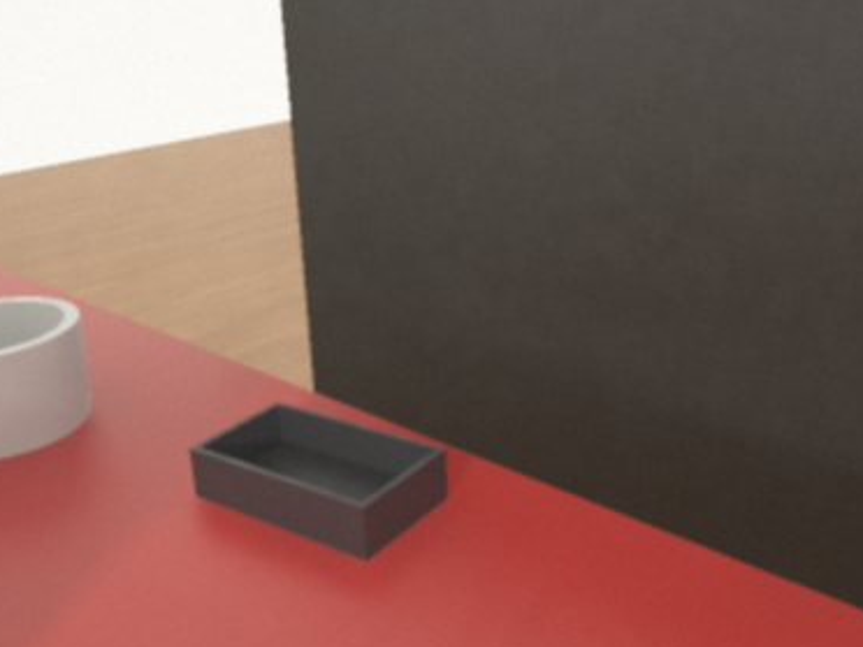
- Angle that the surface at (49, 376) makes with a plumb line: 1 deg
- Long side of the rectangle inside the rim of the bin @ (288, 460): 60 millimeters
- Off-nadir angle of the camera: 70 deg
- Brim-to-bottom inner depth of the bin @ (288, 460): 14 millimeters
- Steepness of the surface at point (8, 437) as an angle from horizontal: 84 deg
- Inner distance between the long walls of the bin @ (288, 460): 34 millimeters
